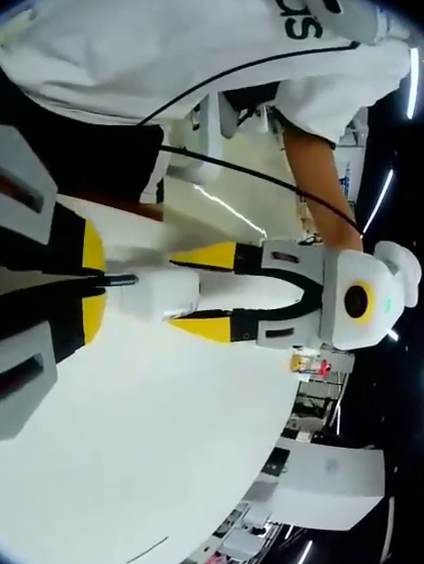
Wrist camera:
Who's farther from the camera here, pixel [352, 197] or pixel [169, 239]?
Pixel [352, 197] is further.
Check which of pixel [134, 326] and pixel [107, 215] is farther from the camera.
Farther: pixel [134, 326]
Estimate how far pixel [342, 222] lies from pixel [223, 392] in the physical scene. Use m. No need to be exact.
About 0.29 m.
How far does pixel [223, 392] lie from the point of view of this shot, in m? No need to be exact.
Somewhere near 0.30 m.
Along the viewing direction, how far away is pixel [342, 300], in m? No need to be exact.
About 0.14 m.
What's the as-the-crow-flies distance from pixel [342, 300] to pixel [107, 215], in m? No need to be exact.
I'd say 0.18 m.
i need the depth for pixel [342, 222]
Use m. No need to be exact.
Maybe 0.22 m.
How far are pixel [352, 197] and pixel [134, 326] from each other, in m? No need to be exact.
Approximately 7.14 m.
